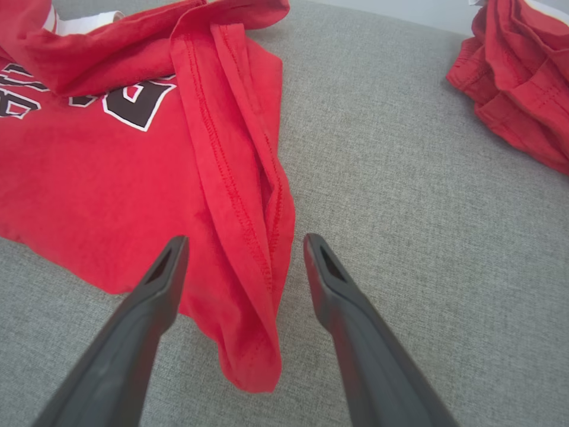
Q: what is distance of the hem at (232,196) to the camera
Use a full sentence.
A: The hem at (232,196) has a depth from the camera of 14.3 centimetres.
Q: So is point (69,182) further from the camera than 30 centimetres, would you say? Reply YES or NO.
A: NO
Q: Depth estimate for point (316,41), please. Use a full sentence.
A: In this image, the depth of point (316,41) is roughly 24.5 centimetres.
